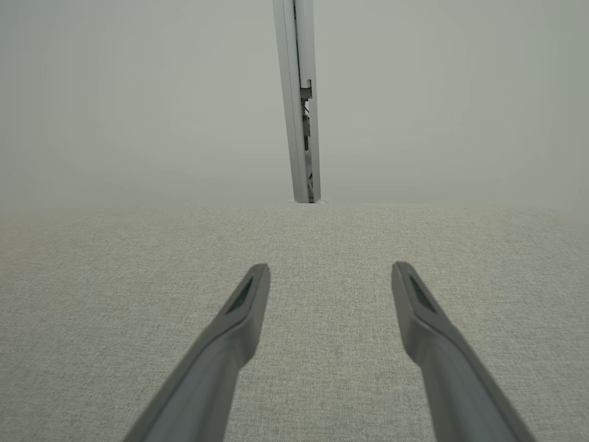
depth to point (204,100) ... 0.675 m
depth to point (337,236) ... 0.341 m
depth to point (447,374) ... 0.062 m
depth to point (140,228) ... 0.396 m
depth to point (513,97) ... 0.576 m
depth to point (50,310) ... 0.265 m
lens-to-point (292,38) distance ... 0.605 m
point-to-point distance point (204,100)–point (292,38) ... 0.218 m
